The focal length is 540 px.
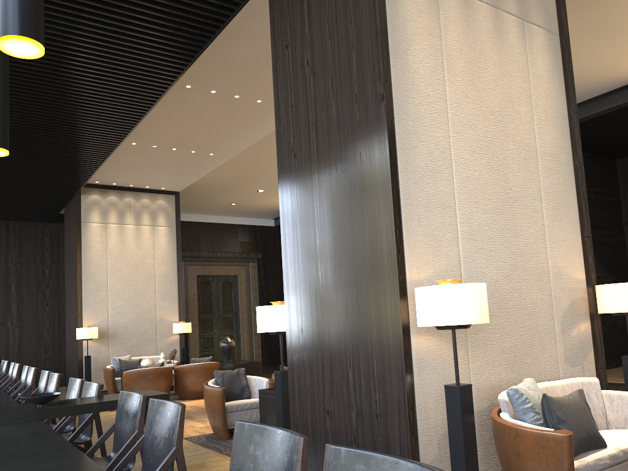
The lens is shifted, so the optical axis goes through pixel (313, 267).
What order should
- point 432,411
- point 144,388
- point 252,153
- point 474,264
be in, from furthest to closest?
point 252,153 > point 144,388 > point 474,264 > point 432,411

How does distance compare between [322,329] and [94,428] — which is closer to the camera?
[322,329]

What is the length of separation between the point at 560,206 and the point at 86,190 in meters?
9.29

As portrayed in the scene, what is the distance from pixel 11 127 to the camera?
23.3ft

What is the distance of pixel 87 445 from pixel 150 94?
159 inches

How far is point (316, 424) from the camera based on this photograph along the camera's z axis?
3746 millimetres

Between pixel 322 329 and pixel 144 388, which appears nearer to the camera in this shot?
pixel 322 329

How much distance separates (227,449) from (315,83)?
3.46 m

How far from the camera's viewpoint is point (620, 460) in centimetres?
307

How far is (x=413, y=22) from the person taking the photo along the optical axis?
3450 millimetres

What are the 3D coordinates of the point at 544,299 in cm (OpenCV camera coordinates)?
(165, 23, 390)

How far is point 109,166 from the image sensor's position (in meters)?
9.81

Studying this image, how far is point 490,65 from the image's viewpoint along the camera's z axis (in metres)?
3.86

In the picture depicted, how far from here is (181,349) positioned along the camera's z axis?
11192 millimetres

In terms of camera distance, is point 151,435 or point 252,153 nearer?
point 151,435

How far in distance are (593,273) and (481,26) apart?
6.81ft

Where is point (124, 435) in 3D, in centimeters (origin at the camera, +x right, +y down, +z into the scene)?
(-108, 96, 311)

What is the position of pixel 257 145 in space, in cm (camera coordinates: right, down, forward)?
(-102, -220, 974)

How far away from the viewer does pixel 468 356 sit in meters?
3.39

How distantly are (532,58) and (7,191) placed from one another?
9.49 m

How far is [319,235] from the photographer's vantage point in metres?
3.74

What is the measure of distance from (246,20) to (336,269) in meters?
3.17

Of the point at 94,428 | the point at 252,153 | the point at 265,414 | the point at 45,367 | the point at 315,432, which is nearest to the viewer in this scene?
the point at 315,432
